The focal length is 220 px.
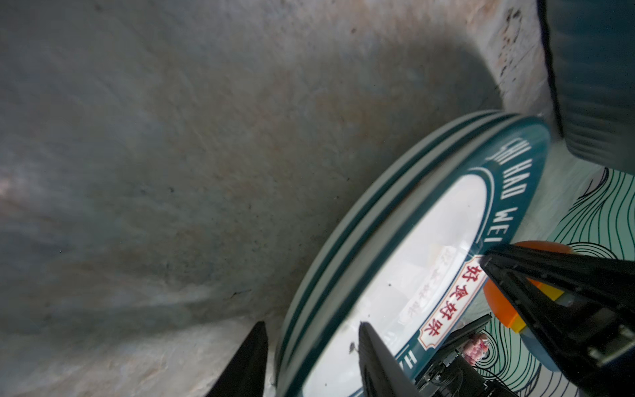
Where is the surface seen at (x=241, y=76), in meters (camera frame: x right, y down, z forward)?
(-0.021, -0.031, 0.061)

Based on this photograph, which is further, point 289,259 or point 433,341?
point 433,341

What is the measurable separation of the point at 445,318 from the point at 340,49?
0.218 metres

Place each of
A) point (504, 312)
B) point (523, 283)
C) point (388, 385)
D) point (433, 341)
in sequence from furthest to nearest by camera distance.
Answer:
point (504, 312)
point (433, 341)
point (523, 283)
point (388, 385)

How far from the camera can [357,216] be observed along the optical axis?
0.074 meters

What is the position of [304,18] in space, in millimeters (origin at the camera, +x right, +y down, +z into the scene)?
(-4, -47, 64)

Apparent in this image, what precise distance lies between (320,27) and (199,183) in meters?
0.056

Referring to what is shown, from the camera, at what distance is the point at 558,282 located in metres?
0.147

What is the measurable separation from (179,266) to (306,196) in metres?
0.051

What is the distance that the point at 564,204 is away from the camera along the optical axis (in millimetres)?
465

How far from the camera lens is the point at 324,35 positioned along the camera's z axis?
0.069 m

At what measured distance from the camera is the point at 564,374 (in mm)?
144

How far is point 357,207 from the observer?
75 millimetres

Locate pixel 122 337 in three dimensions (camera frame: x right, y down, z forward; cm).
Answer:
(-6.6, 4.4, 7.3)

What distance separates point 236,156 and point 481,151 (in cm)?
7.7

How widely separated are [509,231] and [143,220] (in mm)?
225

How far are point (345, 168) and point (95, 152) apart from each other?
7.8 centimetres

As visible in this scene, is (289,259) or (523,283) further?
(523,283)

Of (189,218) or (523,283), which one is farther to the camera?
(523,283)

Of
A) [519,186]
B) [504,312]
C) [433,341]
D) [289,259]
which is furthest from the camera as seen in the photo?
[504,312]

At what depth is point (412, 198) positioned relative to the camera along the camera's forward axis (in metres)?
0.066

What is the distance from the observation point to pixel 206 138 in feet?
0.206

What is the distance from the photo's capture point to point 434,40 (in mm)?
94
